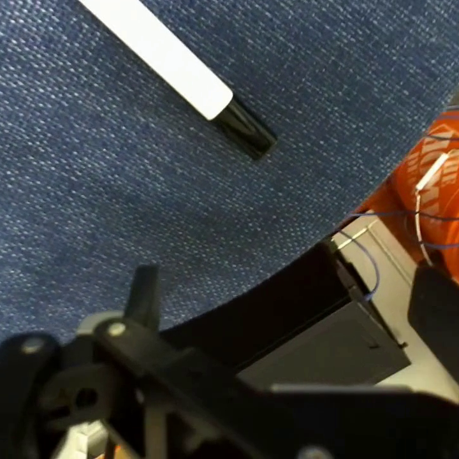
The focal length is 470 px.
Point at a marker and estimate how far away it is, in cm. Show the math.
Pixel: (156, 55)
Edge pixels: (168, 82), (194, 54)
Size in the image = √((194 − 168)² + (82 − 54)²) = 38 px
Actual size ≈ 1.7 cm
Distance = focal length × actual size ÷ size in the image = 470 × 1.7 ÷ 38 = 21.0 cm
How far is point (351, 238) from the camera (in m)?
1.146
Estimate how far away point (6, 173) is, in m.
0.248
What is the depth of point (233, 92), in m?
0.239
